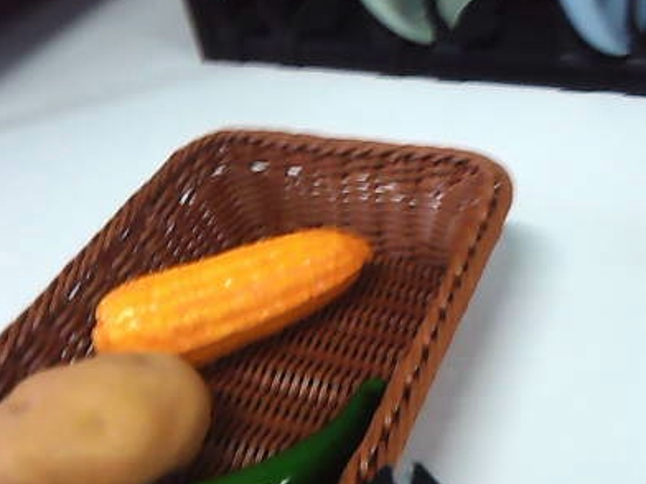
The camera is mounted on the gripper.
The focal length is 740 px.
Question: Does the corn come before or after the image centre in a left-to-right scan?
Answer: before

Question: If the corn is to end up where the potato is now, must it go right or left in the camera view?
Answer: left

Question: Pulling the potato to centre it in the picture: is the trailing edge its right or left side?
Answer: left

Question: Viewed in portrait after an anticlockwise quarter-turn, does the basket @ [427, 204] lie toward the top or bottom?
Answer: top

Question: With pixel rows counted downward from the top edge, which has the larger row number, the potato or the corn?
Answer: the potato

